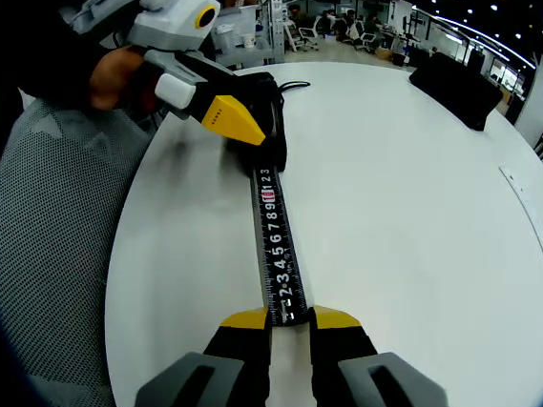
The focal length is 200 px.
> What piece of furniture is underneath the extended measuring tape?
A white table
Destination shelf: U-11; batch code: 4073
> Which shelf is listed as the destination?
The destination shelf is U-11.
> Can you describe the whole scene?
A black measuring tape with white numbers is stretched out over a white table, with its near end at a gripper with yellow tips. At the upper left, a hand is by another grey, white and yellow device near the tape's far end. Behind the table is an office-like room with chairs, people and ceiling lights.
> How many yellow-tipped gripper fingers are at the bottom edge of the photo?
Two
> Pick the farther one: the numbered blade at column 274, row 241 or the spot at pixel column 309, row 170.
the spot at pixel column 309, row 170
